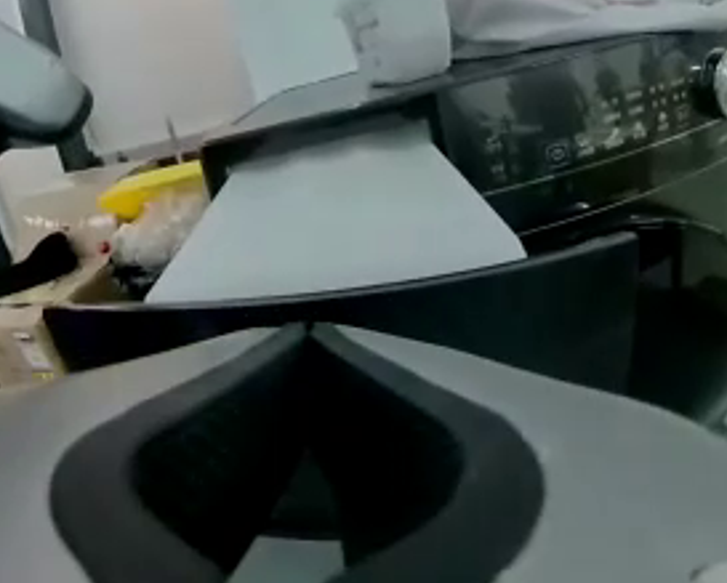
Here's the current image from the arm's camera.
Operator: what is distance of the surface at column 243, row 43 to the camera
Tell me briefly.
Robot: Estimated at 95.0 centimetres.
Operator: Camera distance of the surface at column 384, row 27? Tell me briefly.
Robot: I'd say 27.8 centimetres.
Operator: i need the depth for the surface at column 38, row 208
Tell me briefly.
Robot: Roughly 109.6 centimetres from the viewpoint.
Operator: Say how far the surface at column 533, row 33 is from the surface at column 243, row 43. Tell me briefly.
Robot: Straight line: 94.1 centimetres.
Operator: The surface at column 358, row 1 and the surface at column 107, row 97: which of them is farther from the lens? Tell me briefly.
Robot: Looks like the surface at column 107, row 97.
Operator: how far is the surface at column 38, row 208 from the surface at column 384, row 27 in real life
Tell me briefly.
Robot: 137.2 centimetres
